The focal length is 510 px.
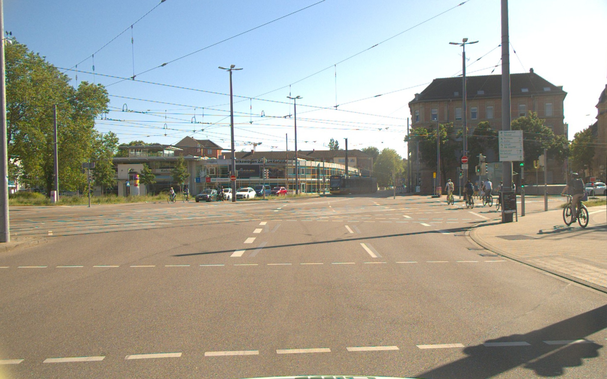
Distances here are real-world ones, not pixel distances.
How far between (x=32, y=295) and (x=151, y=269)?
2694 mm

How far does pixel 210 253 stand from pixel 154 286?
4.38 meters

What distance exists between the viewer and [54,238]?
15582mm

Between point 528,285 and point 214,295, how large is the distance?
505cm

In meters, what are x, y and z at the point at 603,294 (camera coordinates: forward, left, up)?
(7.67, -4.43, -1.55)

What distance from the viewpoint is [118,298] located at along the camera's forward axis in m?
7.27

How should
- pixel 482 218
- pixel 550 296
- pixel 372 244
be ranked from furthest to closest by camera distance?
pixel 482 218 > pixel 372 244 > pixel 550 296

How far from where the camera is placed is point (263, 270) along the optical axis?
32.4 ft

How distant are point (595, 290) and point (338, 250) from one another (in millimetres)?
6298

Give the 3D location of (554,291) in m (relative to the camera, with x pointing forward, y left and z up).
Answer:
(8.04, -3.87, -1.57)

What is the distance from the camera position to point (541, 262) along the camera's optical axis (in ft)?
35.7

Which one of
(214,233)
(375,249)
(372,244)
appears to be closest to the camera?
(375,249)

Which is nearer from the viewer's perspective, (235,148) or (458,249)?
(458,249)

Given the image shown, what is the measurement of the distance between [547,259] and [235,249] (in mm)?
7386

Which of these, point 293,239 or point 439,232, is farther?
point 439,232

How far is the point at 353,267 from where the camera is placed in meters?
10.2

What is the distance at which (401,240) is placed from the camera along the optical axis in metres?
15.6

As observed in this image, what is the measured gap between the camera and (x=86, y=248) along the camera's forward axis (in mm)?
13345

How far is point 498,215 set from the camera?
2587cm

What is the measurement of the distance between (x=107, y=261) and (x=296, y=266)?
4.06 m

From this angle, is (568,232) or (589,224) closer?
(568,232)

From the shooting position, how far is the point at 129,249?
514 inches

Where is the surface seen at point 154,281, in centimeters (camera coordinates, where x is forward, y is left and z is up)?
(858, 260, -153)
